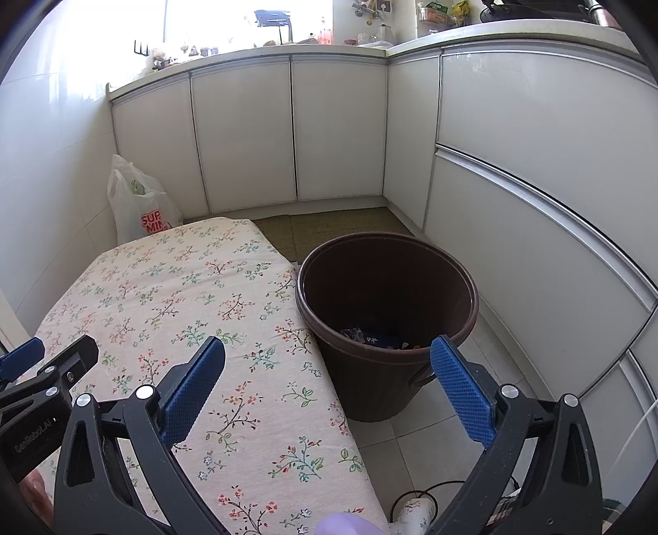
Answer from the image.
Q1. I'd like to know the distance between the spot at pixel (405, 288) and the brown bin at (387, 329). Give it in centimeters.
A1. 12.3 cm

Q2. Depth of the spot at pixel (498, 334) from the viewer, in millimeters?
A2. 544 mm

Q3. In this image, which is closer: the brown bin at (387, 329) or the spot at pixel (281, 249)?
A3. the brown bin at (387, 329)

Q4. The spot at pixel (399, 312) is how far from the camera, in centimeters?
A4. 51.0 cm

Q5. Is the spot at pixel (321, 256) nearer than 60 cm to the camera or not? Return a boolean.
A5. true

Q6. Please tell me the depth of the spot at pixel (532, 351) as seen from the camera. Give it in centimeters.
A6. 40.2 cm

